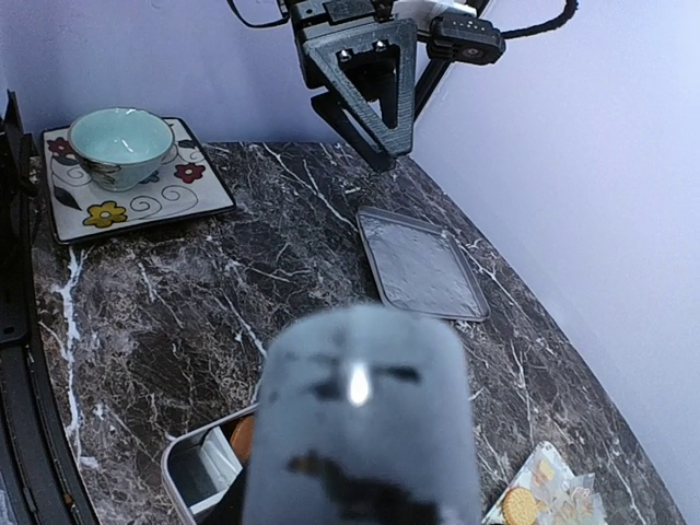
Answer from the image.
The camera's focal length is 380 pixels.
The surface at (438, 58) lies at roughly 0.245 m from the camera.
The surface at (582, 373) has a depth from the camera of 0.537 m.
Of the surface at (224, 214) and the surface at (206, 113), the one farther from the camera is the surface at (206, 113).
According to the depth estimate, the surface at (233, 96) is 0.530 m from the camera.
